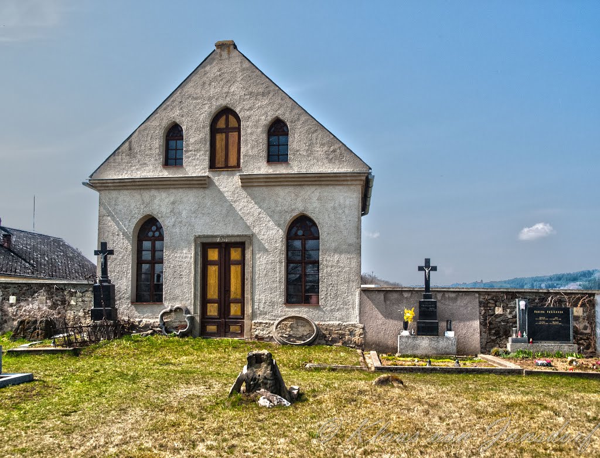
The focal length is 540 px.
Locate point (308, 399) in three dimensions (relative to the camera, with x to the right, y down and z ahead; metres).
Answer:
(0.13, 2.63, 8.32)

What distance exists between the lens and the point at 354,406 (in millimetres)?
7844

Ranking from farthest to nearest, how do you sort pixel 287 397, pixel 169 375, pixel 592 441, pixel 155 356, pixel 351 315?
pixel 351 315, pixel 155 356, pixel 169 375, pixel 287 397, pixel 592 441

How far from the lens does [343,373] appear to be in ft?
36.8

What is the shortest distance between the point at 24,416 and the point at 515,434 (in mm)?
6563

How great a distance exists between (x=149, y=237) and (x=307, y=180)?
17.4 ft

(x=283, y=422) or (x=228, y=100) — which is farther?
(x=228, y=100)

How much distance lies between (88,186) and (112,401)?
1050cm

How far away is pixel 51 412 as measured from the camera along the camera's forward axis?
7707mm

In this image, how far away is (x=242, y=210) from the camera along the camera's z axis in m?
16.1

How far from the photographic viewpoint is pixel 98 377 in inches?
400

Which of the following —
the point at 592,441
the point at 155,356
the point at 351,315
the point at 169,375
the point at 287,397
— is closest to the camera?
the point at 592,441

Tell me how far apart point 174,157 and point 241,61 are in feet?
12.0

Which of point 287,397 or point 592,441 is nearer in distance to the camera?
point 592,441

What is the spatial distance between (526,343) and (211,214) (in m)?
9.59

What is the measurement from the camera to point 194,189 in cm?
1647

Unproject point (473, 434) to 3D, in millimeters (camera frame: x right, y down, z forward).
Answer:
(2150, 2553, 6684)

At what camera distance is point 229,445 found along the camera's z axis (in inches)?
249

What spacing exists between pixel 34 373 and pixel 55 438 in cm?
436

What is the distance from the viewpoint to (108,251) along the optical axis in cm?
1633

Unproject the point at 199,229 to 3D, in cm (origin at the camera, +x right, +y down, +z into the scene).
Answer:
(-304, 2, 1627)

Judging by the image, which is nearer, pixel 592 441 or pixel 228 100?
pixel 592 441

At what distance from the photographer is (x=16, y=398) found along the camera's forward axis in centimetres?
841
